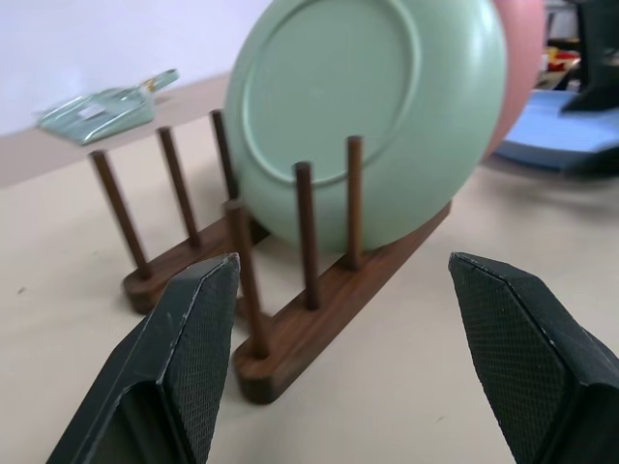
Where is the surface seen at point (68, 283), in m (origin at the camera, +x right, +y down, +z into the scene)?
(-0.157, 0.032, 0.247)

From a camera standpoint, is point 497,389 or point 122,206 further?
point 122,206

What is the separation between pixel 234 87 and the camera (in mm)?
260

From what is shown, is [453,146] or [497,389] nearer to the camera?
[497,389]

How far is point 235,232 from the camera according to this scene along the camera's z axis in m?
0.136

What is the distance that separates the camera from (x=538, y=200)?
30.5cm

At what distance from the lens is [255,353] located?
0.559ft

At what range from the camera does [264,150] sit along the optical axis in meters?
0.238

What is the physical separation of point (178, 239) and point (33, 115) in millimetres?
423

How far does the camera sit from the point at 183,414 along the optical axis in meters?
0.063

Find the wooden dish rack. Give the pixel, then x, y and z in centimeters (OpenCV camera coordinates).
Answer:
[290, 319], at (-0.9, 4.2, 19.1)

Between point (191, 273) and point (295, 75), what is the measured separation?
181 mm

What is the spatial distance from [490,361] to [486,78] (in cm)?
15.0

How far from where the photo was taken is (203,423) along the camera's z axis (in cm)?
7.1

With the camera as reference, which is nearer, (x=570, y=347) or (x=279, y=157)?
(x=570, y=347)

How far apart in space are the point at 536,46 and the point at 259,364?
0.766ft

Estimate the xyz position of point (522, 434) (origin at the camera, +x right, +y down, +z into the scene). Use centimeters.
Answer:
(4.0, 3.8, 7.1)

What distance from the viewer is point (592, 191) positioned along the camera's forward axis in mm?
314
